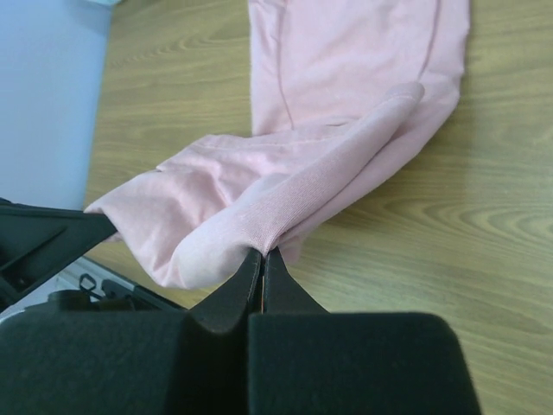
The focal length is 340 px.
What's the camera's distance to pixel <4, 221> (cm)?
Around 23.4 centimeters.
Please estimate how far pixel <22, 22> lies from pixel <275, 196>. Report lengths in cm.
About 72.8 centimeters.
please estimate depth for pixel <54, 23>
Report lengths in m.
0.643 meters from the camera.
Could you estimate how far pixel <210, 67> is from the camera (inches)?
I'd say 19.1 inches.
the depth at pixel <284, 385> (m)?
0.030 meters.
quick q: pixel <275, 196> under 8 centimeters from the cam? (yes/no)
No.
